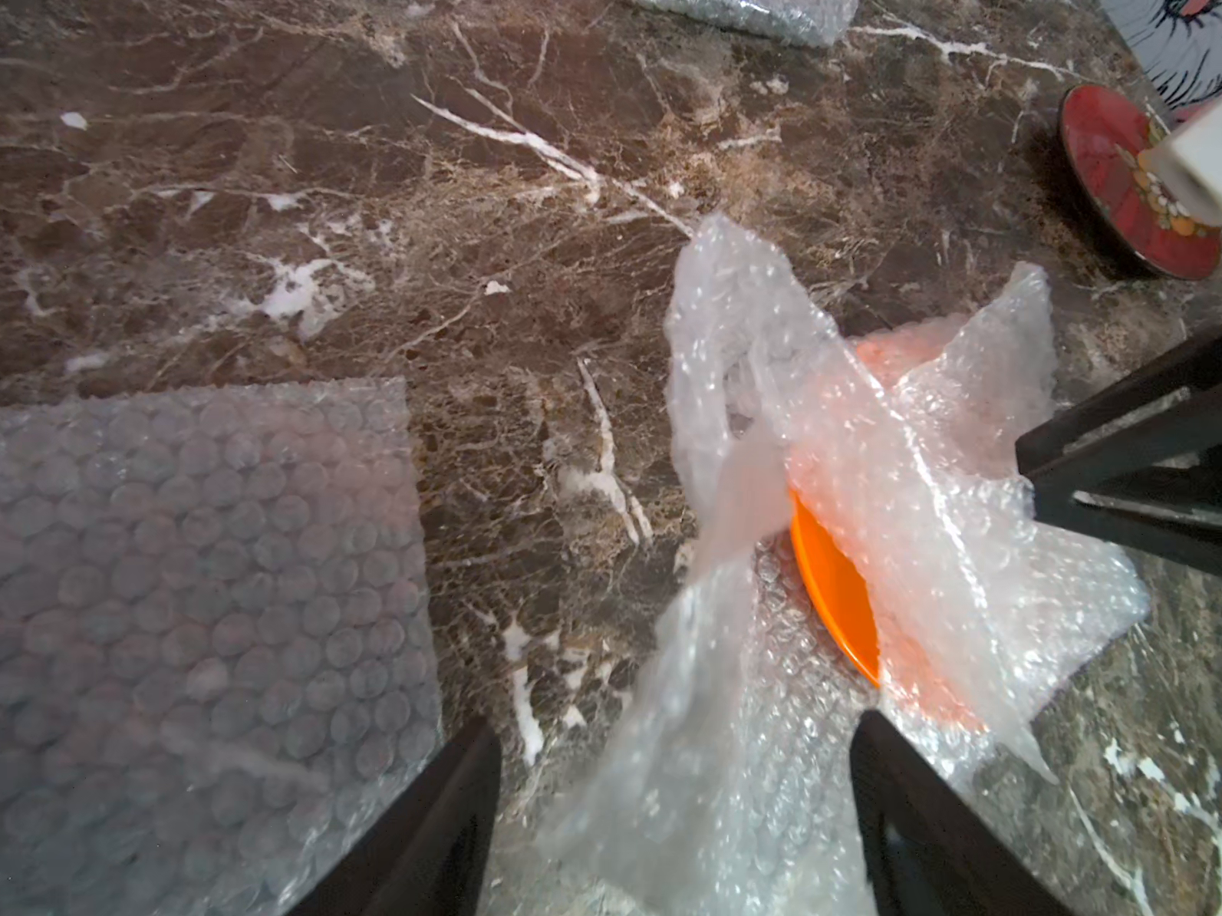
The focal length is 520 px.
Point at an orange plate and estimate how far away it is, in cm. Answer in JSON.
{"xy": [831, 577], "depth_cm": 19.2}
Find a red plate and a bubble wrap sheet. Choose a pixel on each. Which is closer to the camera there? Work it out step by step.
Red plate: at (1107, 129), depth ≈ 38.9 cm
Bubble wrap sheet: at (196, 688), depth ≈ 13.6 cm
Compare the depths: 13.6 < 38.9
Closer to the camera: bubble wrap sheet
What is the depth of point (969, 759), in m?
0.204
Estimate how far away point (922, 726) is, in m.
0.194
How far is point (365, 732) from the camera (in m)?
0.145
